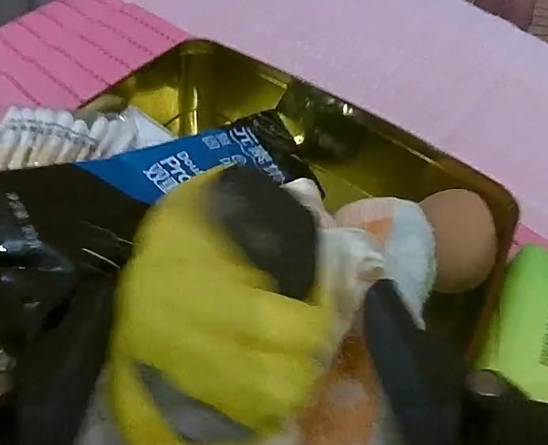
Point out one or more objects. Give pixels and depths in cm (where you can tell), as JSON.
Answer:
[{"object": "tan ball", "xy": [457, 239], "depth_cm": 16.6}, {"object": "yellow sock", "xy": [217, 321], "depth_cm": 9.0}, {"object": "black packet", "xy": [18, 233], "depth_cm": 11.4}, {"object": "blue packet", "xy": [194, 163]}, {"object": "gold tin", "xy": [500, 209]}]

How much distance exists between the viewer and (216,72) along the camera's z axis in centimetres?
25.6

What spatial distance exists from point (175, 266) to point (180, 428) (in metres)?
0.032

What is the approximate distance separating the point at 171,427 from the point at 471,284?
0.126 meters

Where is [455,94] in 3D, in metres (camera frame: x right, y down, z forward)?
(0.126, -0.084, 0.310)

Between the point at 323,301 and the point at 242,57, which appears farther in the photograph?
the point at 242,57

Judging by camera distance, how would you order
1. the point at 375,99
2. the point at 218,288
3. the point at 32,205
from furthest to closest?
the point at 375,99 > the point at 32,205 > the point at 218,288

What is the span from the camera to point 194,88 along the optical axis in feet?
0.884

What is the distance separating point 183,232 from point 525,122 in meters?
0.286

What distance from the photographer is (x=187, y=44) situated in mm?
251

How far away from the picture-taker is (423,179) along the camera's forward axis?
0.693 ft

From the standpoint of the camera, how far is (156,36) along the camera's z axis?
0.320 metres

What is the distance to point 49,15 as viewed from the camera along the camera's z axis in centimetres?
33.0

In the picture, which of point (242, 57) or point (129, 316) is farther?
point (242, 57)

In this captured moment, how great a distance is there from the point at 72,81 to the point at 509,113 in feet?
0.968

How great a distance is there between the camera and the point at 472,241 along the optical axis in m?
0.166

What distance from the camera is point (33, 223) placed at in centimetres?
11.8

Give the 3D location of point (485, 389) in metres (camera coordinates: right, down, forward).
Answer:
(0.037, 0.030, 0.078)
